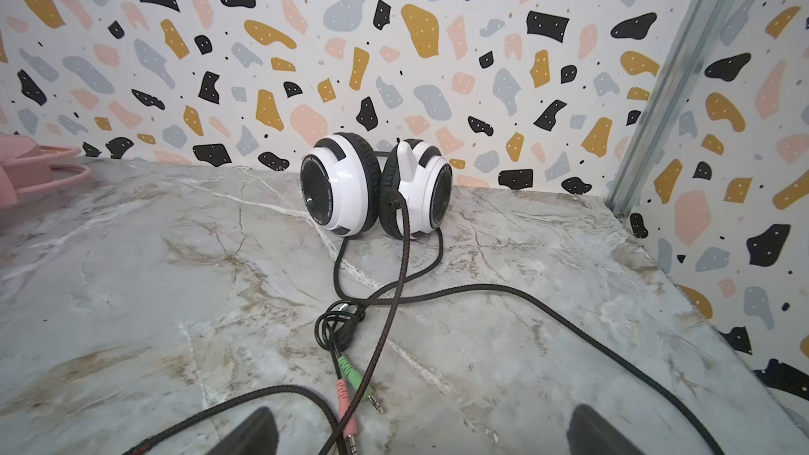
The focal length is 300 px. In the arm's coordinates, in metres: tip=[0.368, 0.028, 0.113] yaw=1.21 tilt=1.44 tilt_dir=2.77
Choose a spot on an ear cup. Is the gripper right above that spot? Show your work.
Ear cup: pixel (363, 148)
Spot straight below the gripper: below the image
Error right in the image ≈ -0.056 m
Error up in the image ≈ 0.247 m
Image right, in the arm's axes = (cos(yaw), sin(yaw)) = (cos(1.21), sin(1.21)) = (0.353, 0.936)
Image up, in the arm's axes = (-sin(yaw), cos(yaw)) = (-0.936, 0.353)
Move = error right × image right + error up × image up = -0.056 × (0.353, 0.936) + 0.247 × (-0.936, 0.353) = (-0.251, 0.035) m
New position = tip + move = (0.368, 0.028) + (-0.251, 0.035) = (0.117, 0.063) m
Length of the move = √((-0.251)² + 0.035²) = 0.253 m
Lined up (within 0.02 m)? 0.253 ≥ 0.02, so no
